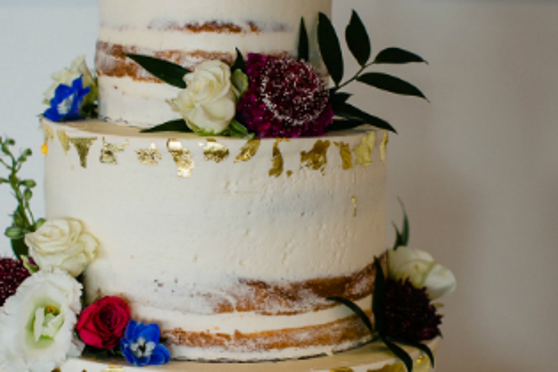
From end to end, how long is the cake middle tier at (227, 234)? In cm, please. Approximately 22 cm
What's the distance from my viewpoint to the cake middle tier at (227, 234)? In cm, please. Approximately 96 cm
Quick one: depth of the dark red flower at (284, 98)? In cm, please. Approximately 95 cm
